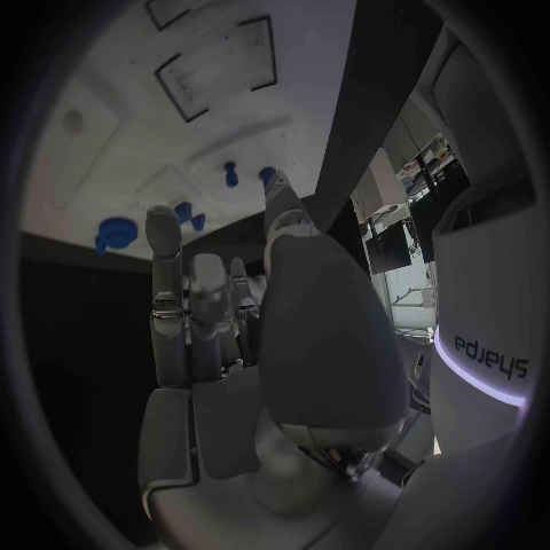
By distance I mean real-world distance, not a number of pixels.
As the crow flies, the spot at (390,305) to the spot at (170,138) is 3665 millimeters.
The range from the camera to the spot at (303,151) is 167 millimeters.
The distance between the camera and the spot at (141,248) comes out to 237 millimeters.
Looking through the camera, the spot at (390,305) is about 2627 millimeters away.
